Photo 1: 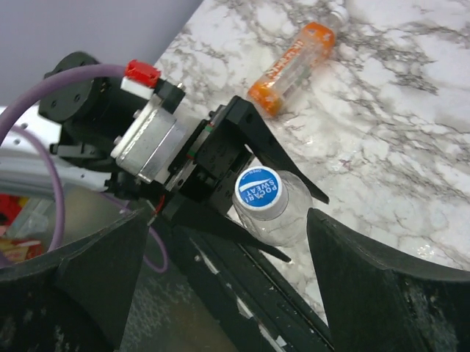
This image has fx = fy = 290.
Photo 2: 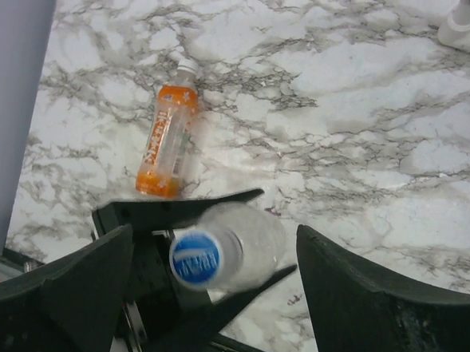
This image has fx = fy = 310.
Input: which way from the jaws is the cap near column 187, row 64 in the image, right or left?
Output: left
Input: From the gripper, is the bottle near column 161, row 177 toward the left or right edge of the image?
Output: left
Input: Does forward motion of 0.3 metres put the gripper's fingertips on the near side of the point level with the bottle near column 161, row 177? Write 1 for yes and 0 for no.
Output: 0
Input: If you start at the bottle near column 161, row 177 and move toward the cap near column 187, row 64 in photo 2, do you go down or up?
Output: up
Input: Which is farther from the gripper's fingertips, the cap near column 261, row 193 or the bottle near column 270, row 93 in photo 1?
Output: bottle
